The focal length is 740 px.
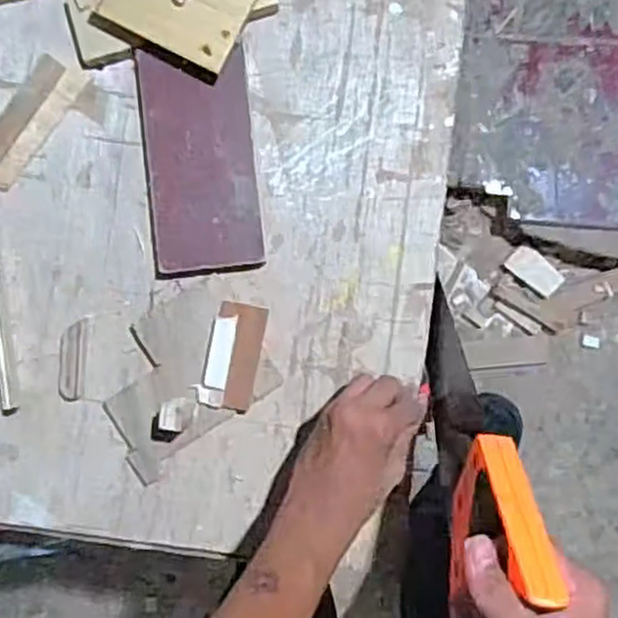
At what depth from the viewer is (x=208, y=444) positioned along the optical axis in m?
0.641

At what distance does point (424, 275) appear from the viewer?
63.5 cm

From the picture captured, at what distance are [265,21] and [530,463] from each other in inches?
37.52

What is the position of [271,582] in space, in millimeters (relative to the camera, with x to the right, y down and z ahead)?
(-23, 172, 471)

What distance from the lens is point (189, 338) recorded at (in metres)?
0.630

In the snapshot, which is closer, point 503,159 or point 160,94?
point 160,94

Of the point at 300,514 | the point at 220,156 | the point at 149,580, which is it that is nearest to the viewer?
the point at 300,514

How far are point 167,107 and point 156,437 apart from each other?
0.917 ft

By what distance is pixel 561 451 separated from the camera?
4.317 feet

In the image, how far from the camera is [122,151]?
64.8 cm

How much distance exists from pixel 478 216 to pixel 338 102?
27.64 inches

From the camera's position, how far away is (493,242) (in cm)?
129.8

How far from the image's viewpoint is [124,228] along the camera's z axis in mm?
649

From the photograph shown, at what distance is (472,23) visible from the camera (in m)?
1.232

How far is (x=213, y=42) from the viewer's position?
60.3cm

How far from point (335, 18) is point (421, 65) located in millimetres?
86

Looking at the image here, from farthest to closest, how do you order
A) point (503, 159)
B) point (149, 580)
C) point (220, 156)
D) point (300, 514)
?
1. point (149, 580)
2. point (503, 159)
3. point (220, 156)
4. point (300, 514)

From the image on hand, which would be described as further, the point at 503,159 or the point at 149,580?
the point at 149,580

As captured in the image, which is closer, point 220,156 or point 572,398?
point 220,156

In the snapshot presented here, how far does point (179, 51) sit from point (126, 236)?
16.4cm

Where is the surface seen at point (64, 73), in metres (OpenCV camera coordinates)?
(-0.215, -0.207, 0.645)

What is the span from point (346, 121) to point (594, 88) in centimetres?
73.9

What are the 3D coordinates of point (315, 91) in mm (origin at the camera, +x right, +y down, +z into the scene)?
(6, -189, 640)
